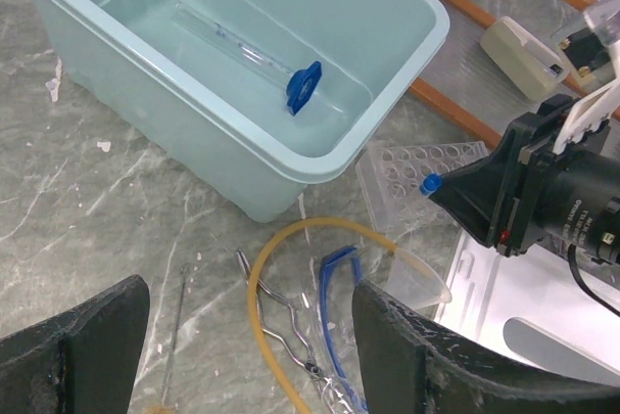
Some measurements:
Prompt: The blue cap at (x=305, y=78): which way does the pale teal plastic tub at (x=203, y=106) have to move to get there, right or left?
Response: right

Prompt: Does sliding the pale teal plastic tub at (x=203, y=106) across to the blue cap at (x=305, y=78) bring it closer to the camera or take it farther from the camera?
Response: farther

